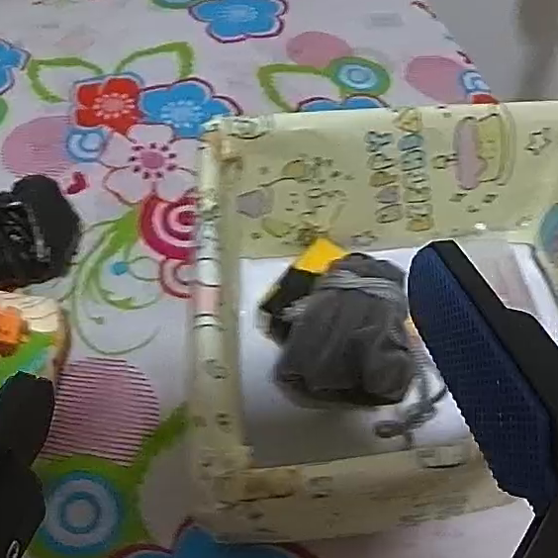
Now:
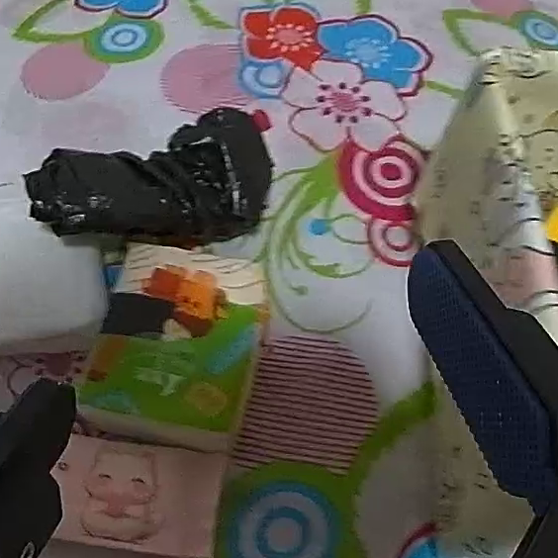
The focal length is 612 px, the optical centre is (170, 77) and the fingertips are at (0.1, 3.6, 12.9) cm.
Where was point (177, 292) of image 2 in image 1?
out of view
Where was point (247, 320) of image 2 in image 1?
[44, 343]
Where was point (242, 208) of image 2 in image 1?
[46, 255]
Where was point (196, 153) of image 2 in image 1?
[7, 214]
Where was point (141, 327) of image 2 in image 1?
out of view
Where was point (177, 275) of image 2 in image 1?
out of view
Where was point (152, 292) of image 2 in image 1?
out of view
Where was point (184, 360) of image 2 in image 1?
out of view
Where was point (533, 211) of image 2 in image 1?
[208, 251]
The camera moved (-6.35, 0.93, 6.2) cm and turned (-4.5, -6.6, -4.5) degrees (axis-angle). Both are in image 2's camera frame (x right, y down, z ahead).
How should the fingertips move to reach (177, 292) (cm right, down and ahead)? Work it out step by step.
Match in image 1: out of view, so can't triangulate
Estimated depth: about 21.6 cm
Right of the camera: about 0.3 cm
Down from the camera: about 7.9 cm
From the fingertips = (right, down, depth) - fingertips = (0.3, 7.9, 21.6) - (0.1, 3.6, 12.9) = (0.2, 4.3, 8.7) cm
Is that point where the fingertips would close? no
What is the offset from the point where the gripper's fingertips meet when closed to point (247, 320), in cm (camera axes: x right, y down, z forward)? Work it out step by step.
Match in image 1: (44, 343)
Lens distortion: too large to triangulate
Estimated depth: about 20.7 cm
Right of the camera: about 2.8 cm
Down from the camera: about 8.8 cm
From the fingertips = (right, down, depth) - fingertips = (2.8, 8.8, 20.7) - (0.1, 3.6, 12.9) = (2.7, 5.2, 7.8) cm
Is that point where the fingertips would close? no
